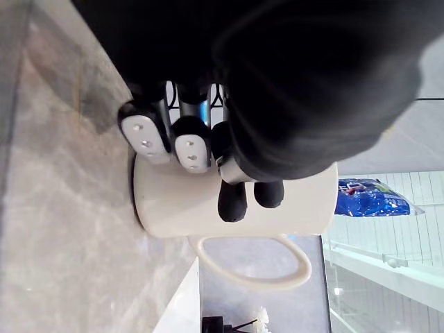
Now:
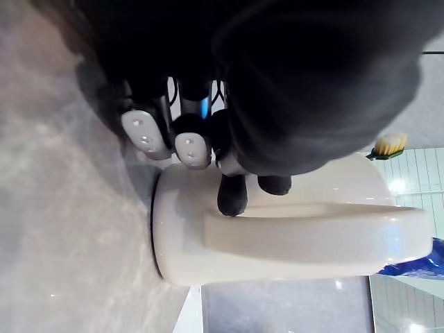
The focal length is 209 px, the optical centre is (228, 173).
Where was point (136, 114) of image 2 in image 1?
moved
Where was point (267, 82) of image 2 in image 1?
on the gripper
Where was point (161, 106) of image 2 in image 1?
on the gripper
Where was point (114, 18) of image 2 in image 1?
on the gripper
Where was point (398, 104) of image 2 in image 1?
on the gripper
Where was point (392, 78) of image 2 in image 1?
on the gripper
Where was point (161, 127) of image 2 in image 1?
on the gripper
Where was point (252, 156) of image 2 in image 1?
on the gripper
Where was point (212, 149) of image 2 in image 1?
on the gripper
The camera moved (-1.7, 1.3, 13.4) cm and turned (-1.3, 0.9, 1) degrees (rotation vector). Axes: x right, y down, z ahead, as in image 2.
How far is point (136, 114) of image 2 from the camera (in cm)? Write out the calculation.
Match in image 1: it moved, so can't triangulate
Depth ≈ 8.7 cm
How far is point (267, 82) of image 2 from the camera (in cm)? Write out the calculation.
Match in image 1: it moves with the camera, so can't triangulate
Depth ≈ 5.3 cm
